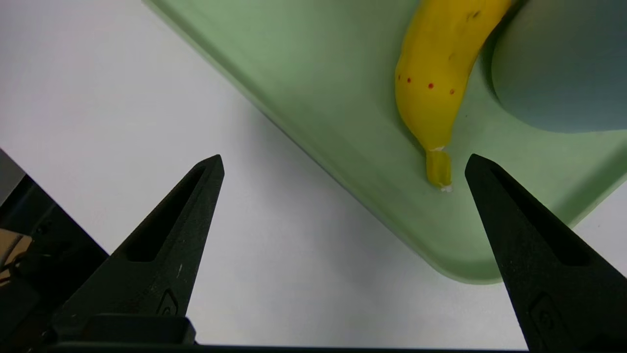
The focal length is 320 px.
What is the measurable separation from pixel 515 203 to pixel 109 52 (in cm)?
23.2

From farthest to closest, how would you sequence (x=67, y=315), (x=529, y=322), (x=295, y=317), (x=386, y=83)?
(x=295, y=317) → (x=386, y=83) → (x=529, y=322) → (x=67, y=315)

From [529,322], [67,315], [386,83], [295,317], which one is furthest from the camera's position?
[295,317]

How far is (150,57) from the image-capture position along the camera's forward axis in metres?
0.194

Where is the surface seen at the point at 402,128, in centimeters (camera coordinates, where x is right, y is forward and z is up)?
(4.8, 17.4, 2.8)

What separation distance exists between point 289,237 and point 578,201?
0.510 feet

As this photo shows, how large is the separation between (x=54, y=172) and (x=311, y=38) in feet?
0.627

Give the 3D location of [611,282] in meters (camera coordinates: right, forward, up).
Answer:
(0.063, 0.068, -0.022)

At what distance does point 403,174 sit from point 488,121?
0.052 meters

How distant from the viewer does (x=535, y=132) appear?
165 millimetres

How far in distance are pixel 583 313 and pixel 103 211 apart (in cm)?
24.2

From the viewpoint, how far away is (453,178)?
0.173 m

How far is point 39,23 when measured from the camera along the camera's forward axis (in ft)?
0.666

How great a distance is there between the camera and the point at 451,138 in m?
0.171

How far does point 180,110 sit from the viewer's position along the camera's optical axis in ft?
0.638

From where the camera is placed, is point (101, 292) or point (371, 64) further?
point (371, 64)

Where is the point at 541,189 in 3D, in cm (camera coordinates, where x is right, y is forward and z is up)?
(11.9, 16.7, -0.5)

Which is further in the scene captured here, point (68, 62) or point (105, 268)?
point (68, 62)

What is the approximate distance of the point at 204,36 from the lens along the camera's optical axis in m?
0.186

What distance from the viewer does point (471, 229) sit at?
17.4 cm

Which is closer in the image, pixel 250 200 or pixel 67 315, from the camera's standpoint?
pixel 67 315

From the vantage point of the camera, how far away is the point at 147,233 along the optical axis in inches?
3.19

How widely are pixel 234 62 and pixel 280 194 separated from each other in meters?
0.082
